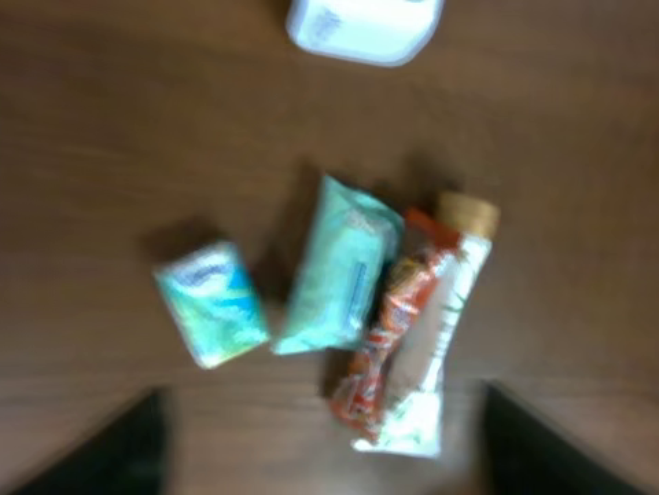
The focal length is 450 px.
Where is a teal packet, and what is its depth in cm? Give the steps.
Position in the image: (354, 238)
Edges: (320, 347), (365, 193)
Size in the image = √((365 - 320)² + (347 - 193)²) = 160 px
Actual size ≈ 12.0 cm
Distance from the camera = focal length × actual size / size in the image = 450 × 12.0 / 160 = 33.8 cm
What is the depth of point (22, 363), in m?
0.303
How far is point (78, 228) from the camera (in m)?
0.305
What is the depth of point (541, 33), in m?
0.384
